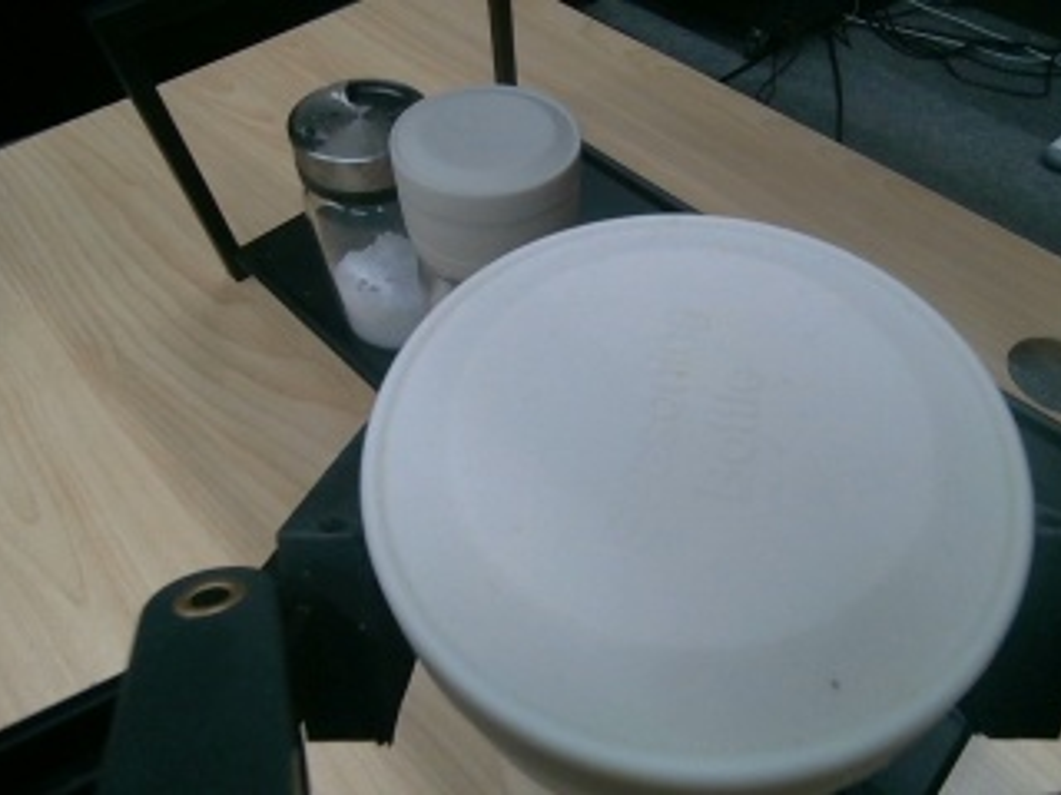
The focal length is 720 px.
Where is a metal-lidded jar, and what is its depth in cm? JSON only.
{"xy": [346, 110], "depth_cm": 27.5}
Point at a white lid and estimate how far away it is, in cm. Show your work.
Location: (697, 491)
Opposite edges: (367, 460), (1028, 543)
Size in the image = sqrt((1028 - 367)^2 + (543 - 460)^2) = 666 px
Physical size ≈ 6.4 cm
Depth = focal length * physical size / size in the image = 720 * 6.4 / 666 = 6.9 cm
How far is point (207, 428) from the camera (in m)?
0.334
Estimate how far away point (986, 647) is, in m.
0.061
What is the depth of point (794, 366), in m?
0.078
